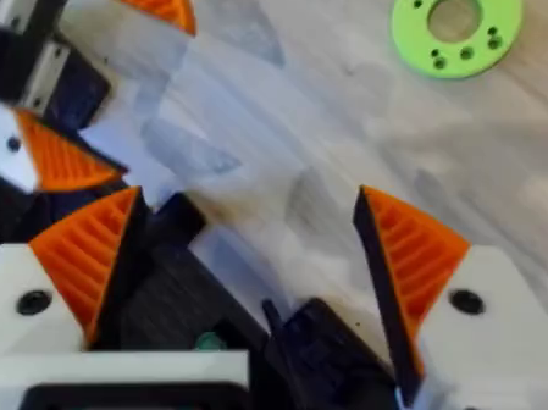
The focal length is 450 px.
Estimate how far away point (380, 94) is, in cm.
37.7
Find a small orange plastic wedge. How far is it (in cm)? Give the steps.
Position in the image: (71, 171)
Endpoints: (41, 189), (70, 142)
Size in the image = sqrt((70 - 41)^2 + (189 - 142)^2) = 55 px
Actual size: about 3.5 cm
Depth = focal length * actual size / size in the image = 450 * 3.5 / 55 = 28.6 cm
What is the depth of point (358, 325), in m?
0.411
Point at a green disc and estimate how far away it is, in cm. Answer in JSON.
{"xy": [446, 60], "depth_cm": 34.1}
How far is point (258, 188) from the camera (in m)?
0.430
